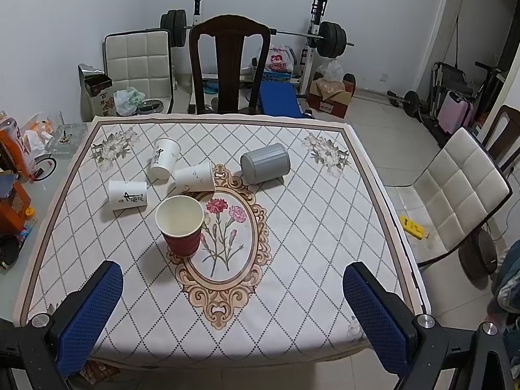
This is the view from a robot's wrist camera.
Input: closer to camera: the red paper cup at (180, 214) or the white cup at (165, 152)?
Output: I'd say the red paper cup.
Input: open gripper how much for the red paper cup at (180, 214) (centimetres)?
Output: The red paper cup at (180, 214): about 8.0 cm.
